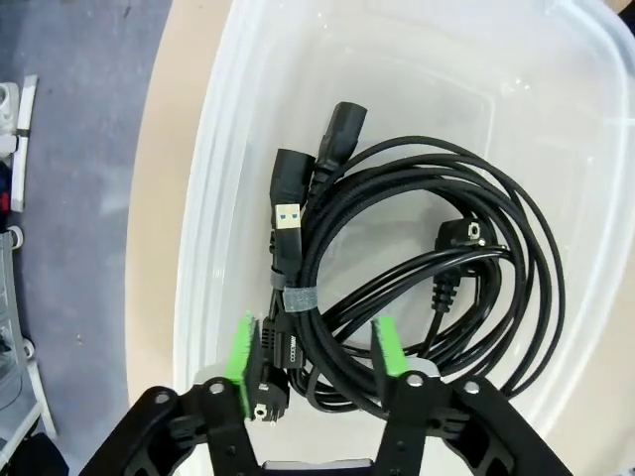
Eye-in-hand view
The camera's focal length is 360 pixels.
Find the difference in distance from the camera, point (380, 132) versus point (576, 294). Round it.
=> 0.06 m
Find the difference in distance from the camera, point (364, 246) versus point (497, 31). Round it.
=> 0.07 m
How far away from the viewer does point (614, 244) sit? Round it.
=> 0.15 m
